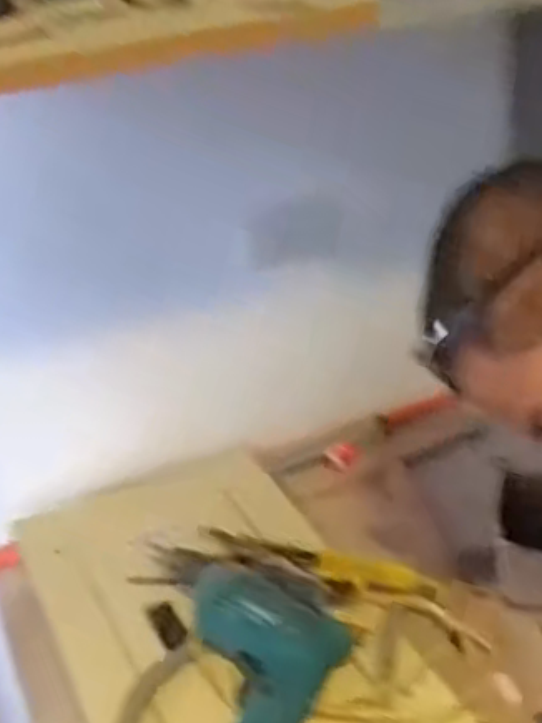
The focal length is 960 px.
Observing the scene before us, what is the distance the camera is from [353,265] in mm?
1237

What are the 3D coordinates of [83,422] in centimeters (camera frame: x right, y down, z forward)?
(-21.9, 7.1, 115.0)

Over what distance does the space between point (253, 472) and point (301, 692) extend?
402 mm

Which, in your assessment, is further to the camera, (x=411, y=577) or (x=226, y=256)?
(x=226, y=256)

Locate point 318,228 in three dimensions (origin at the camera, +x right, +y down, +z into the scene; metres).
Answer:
(0.060, -0.168, 1.207)

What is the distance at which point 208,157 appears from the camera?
1.115 metres

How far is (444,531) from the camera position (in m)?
1.198

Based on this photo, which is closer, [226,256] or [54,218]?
[54,218]

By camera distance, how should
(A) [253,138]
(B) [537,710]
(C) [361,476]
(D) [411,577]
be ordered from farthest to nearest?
(C) [361,476]
(A) [253,138]
(D) [411,577]
(B) [537,710]

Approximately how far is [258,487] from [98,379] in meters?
0.239

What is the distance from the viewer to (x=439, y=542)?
46.95 inches

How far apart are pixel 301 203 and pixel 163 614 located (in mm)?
511

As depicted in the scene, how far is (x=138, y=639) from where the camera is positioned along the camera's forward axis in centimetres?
104.5

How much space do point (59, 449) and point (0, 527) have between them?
108 millimetres

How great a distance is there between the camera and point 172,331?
46.09 inches

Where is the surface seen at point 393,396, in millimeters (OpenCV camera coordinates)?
(165, 46, 1294)

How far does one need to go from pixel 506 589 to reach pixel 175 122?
2.034 feet

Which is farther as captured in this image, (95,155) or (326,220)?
(326,220)

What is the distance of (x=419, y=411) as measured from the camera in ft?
4.272

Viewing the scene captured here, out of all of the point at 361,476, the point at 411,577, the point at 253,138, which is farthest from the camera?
the point at 361,476

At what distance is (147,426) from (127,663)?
0.959 feet

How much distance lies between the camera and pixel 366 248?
4.046 feet

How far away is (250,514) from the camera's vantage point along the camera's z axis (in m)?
1.174
